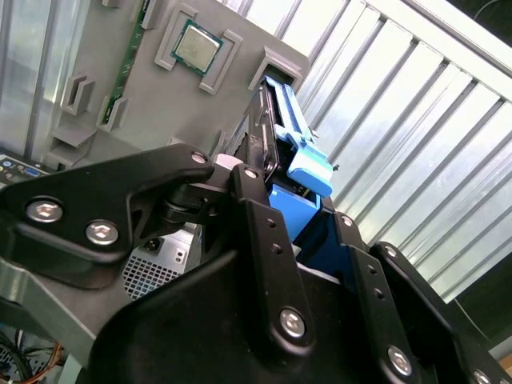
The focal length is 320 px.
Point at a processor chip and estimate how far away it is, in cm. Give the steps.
Position in the image: (196, 48)
Endpoints: (180, 37), (213, 58)
Size in the image = sqrt((213 - 180)^2 + (58 - 37)^2) = 39 px
True size: about 3.5 cm
Distance from the camera = focal length * true size / size in the image = 320 * 3.5 / 39 = 28.7 cm
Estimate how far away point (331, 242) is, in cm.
11.6
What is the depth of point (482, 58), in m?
0.313
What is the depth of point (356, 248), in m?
0.103
